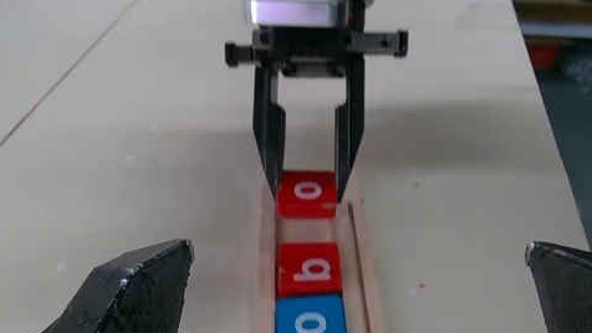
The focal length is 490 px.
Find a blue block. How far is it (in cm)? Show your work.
Pixel: (309, 323)
Edge pixels: (275, 329), (344, 323)
Apparent span = sqrt((344 - 275)^2 + (329 - 323)^2) = 69 px
Physical span: about 3.1 cm
Depth = focal length * physical span / apparent span = 490 * 3.1 / 69 = 22.0 cm
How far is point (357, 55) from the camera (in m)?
0.244
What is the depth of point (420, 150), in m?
0.318
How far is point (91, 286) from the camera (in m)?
0.072
